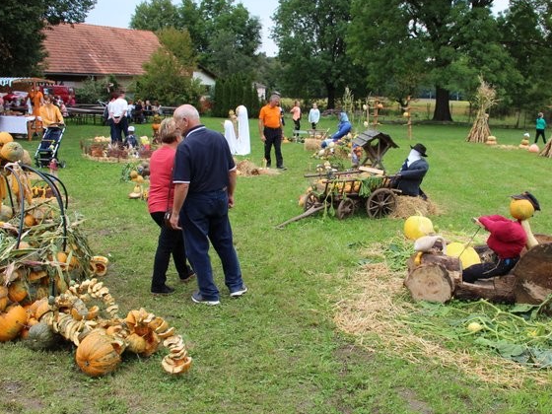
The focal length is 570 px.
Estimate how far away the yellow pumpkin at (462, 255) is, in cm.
601.2
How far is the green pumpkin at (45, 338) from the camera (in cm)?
436.3
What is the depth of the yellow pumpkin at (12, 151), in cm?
514.8
